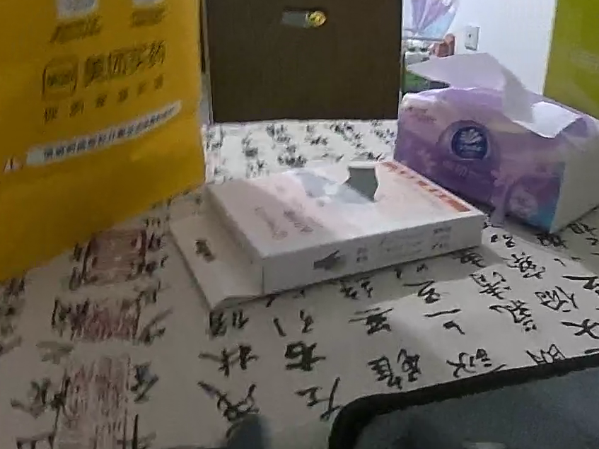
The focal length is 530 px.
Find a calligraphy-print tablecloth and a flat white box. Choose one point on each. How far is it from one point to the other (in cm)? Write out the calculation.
Calligraphy-print tablecloth: at (8, 377), depth ~ 18.4 cm
Flat white box: at (334, 229), depth ~ 25.2 cm
Gap across the image ~ 14.8 cm
Depth gap = 25.2 - 18.4 = 6.8 cm
Total distance = sqrt(gap across the image**2 + depth gap**2) = sqrt(14.8**2 + 6.8**2) = 16.3 cm
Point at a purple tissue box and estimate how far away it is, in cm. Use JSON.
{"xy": [502, 151], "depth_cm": 30.3}
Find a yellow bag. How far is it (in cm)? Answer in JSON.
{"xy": [51, 38], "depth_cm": 18.8}
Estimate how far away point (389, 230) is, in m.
0.255
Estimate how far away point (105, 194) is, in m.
0.265
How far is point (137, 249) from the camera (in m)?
0.269
